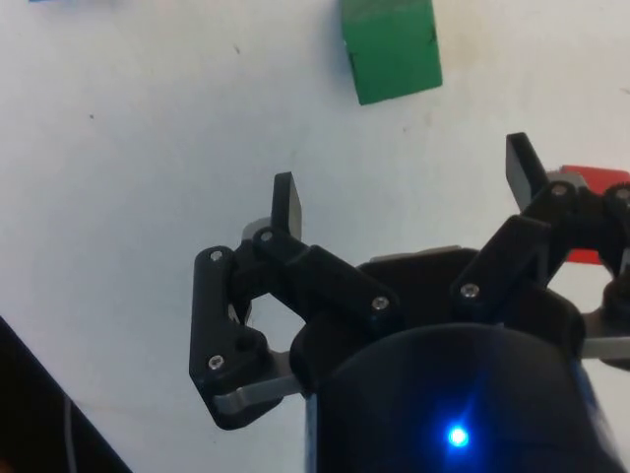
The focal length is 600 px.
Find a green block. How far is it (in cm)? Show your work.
Position in the image: (390, 36)
Edge pixels: (347, 53), (436, 41)
Size in pixels = √((436 − 347)² + (53 − 41)²) = 90 px
Real size ≈ 4.8 cm
Depth = focal length × real size ÷ size in pixels = 600 × 4.8 ÷ 90 = 32.0 cm
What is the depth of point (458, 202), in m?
0.455
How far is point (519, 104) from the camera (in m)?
0.401
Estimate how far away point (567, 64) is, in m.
0.383
